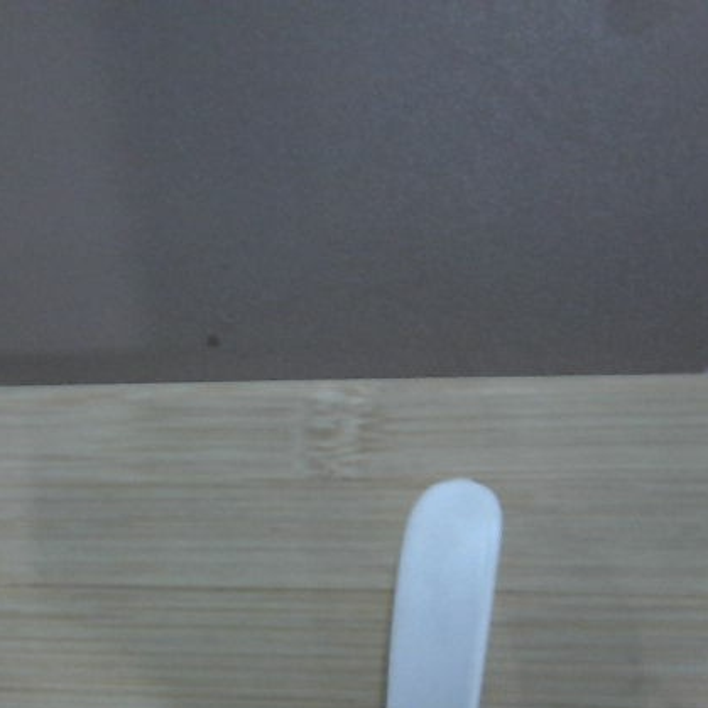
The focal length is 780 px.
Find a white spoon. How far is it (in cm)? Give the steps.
Location: (448, 566)
Edge pixels: (391, 641), (483, 652)
Apparent size = √((483 - 391)² + (652 - 641)²) = 93 px
Physical size ≈ 1.7 cm
Depth = focal length × physical size / apparent size = 780 × 1.7 / 93 = 14.3 cm
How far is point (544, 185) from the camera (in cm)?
15.6
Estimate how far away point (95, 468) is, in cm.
15.2
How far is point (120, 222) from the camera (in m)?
0.17
